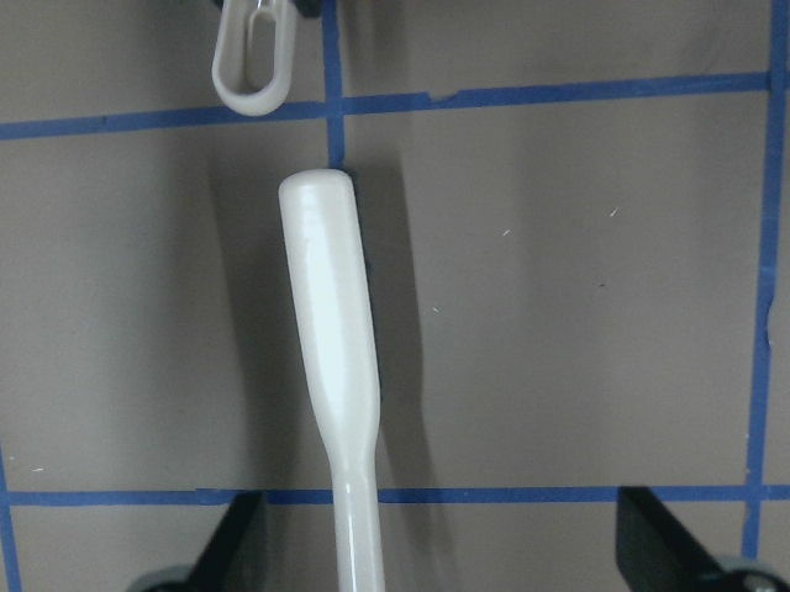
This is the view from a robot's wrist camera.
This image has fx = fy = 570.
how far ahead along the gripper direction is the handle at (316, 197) 131 millimeters
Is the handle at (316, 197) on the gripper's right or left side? left
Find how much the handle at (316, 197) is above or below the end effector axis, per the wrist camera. up: 94 millimeters
